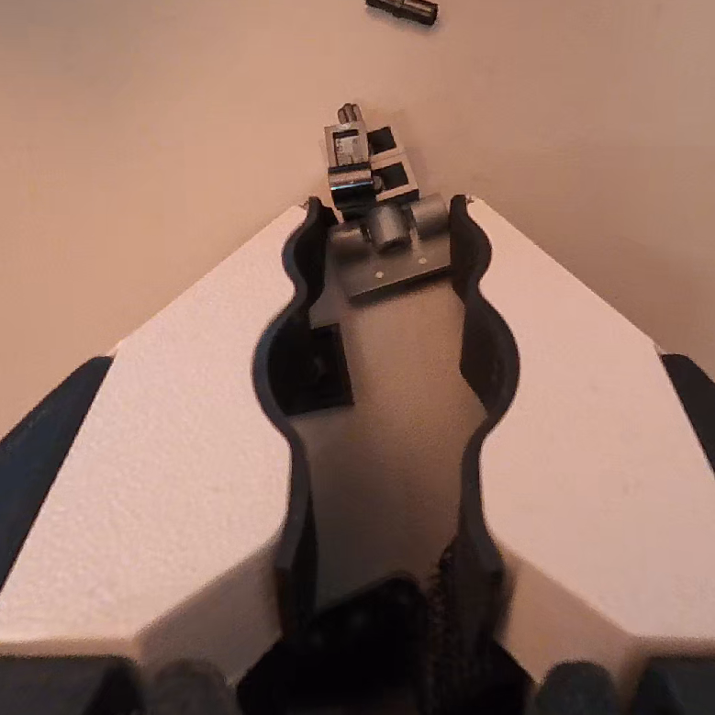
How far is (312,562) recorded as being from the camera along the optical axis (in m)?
0.088

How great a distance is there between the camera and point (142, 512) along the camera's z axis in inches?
3.01

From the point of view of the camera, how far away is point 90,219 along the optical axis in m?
0.157

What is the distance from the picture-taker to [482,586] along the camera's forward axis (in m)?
0.074

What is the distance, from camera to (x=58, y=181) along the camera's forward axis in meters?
0.159

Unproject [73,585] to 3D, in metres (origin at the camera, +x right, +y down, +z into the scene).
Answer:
(-0.025, 0.020, 0.070)

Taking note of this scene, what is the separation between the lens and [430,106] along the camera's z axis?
15.5 centimetres

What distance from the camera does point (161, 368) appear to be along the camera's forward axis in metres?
0.094

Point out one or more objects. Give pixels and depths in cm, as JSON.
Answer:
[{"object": "tiny grey-and-black subassembly", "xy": [372, 200], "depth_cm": 14.0}]

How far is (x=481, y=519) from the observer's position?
0.244ft
